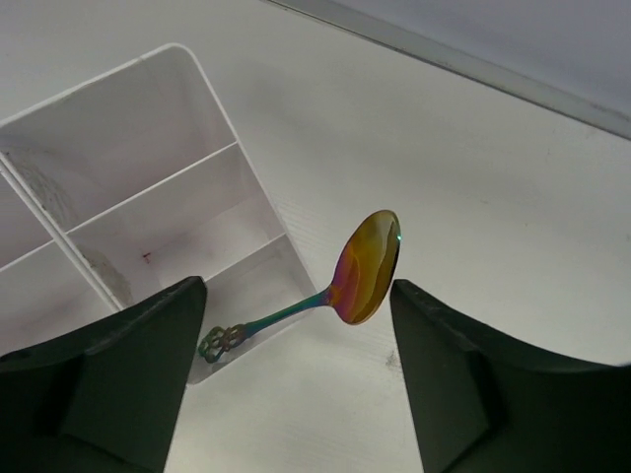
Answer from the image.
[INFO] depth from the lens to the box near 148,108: 199 millimeters
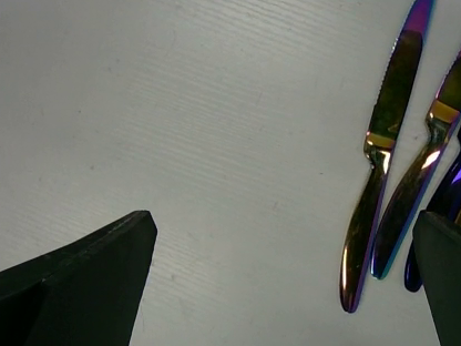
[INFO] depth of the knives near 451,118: 266 millimeters
